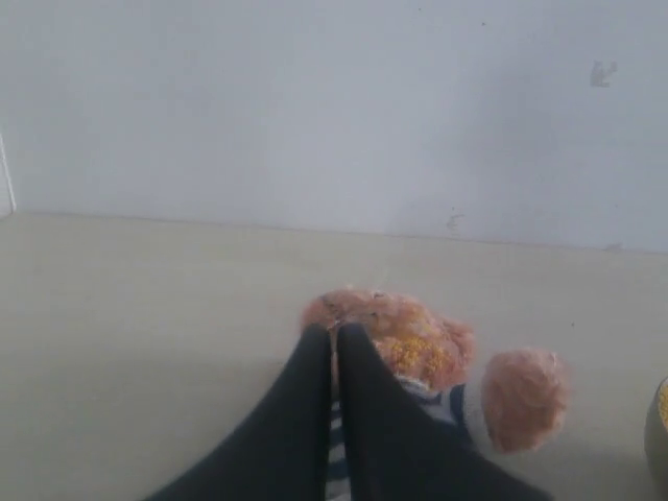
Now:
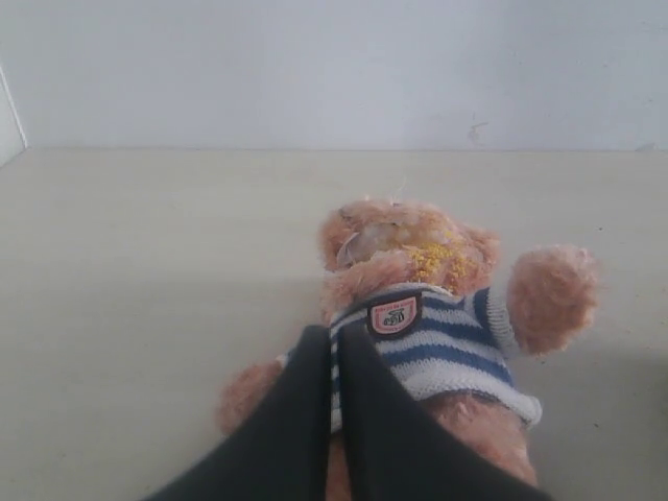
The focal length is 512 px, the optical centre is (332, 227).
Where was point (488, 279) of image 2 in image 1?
[464, 373]
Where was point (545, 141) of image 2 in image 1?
[518, 235]
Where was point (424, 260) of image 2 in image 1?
[402, 352]
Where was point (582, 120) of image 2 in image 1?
[553, 218]
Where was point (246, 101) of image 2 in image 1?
[237, 181]
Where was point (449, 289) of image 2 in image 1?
[426, 383]
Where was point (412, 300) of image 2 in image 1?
hidden
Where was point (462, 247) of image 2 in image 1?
[440, 341]
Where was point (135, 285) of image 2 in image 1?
[111, 360]
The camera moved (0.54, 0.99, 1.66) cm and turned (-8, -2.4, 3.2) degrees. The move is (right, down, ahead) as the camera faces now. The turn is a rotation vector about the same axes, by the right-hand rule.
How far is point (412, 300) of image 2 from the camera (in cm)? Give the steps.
Same point in image 1: hidden, so can't triangulate
Estimated depth ≈ 28.1 cm
